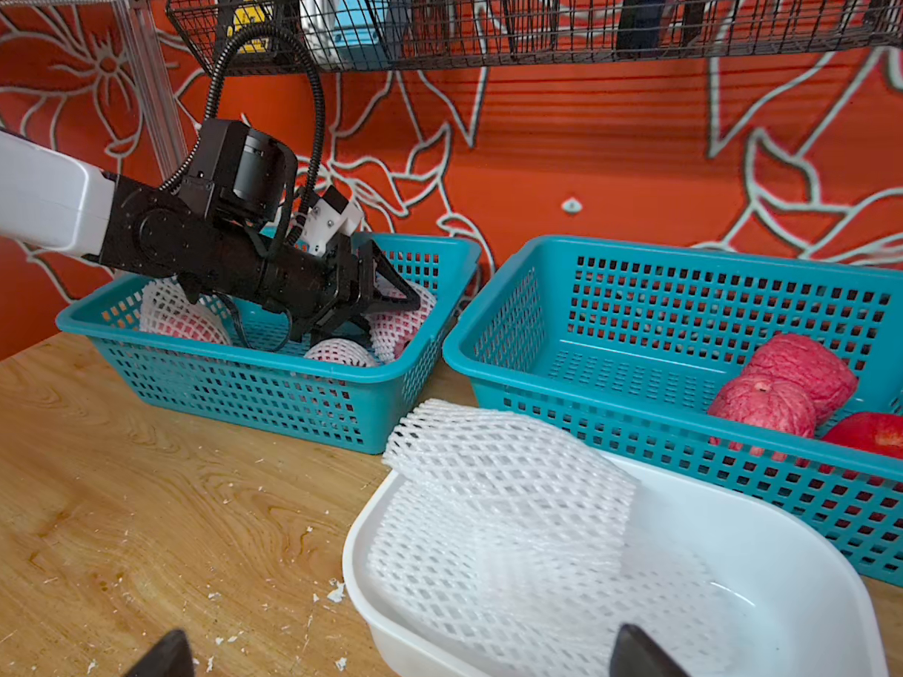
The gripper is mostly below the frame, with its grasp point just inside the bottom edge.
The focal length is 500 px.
From the tips of the fingers, how far forward along the approach axis is the blue basket seen at (279, 391)? Roughly is fine.

The blue basket seen at (279, 391) is 30 centimetres ahead.

gripper has to go left to reach the blue basket seen at (279, 391)?

Yep.

